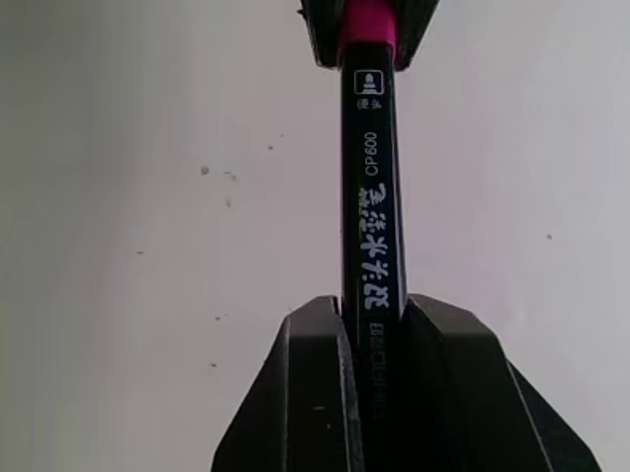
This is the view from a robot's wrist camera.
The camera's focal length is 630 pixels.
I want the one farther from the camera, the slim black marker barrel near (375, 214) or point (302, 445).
The slim black marker barrel near (375, 214).
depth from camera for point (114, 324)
141 mm.
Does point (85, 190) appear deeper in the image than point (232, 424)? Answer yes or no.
Yes.
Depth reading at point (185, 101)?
164 mm.
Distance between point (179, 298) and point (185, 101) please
52 mm.
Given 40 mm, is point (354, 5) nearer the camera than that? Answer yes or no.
No.
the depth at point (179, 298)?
148 mm.
